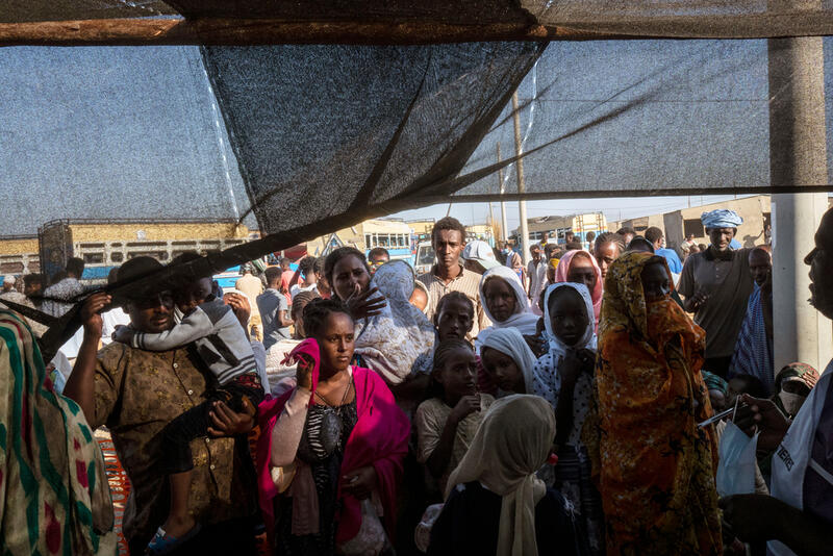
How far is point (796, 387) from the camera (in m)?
3.36
